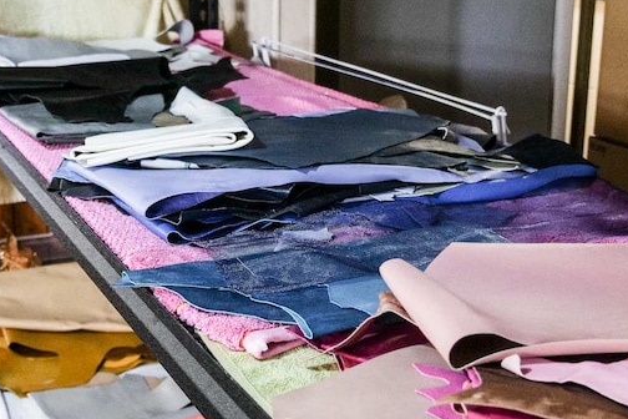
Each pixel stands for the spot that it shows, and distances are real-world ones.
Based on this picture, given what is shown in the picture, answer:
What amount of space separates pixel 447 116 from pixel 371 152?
5.19 feet

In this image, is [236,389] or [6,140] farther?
[6,140]

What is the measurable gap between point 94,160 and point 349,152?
0.30 m

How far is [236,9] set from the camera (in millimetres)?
2352

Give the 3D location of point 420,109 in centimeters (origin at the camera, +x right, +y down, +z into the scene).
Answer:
(29, -27, 283)

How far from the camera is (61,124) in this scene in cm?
142

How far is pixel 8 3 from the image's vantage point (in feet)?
6.76

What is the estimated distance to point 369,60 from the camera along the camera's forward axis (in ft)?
9.47

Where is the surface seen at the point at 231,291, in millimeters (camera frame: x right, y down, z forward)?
(-71, 69, 874)

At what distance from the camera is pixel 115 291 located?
944 millimetres

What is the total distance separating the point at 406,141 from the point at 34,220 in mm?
1236

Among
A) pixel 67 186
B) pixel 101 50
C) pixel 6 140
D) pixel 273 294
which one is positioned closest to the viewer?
pixel 273 294

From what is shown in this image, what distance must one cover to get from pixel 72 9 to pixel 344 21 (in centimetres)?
95

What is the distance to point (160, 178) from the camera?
3.68ft

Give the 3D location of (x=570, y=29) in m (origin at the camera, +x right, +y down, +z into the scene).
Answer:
(0.60, -0.42, 2.43)

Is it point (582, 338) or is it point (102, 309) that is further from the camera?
point (102, 309)

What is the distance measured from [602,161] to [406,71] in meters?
0.81

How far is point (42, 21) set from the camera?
2087mm

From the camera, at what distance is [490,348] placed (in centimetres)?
68

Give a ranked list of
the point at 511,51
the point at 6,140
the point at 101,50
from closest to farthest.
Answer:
the point at 6,140, the point at 101,50, the point at 511,51

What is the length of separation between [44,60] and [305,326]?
1131 mm

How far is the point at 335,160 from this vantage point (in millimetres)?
1213

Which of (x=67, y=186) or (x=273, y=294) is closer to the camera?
(x=273, y=294)
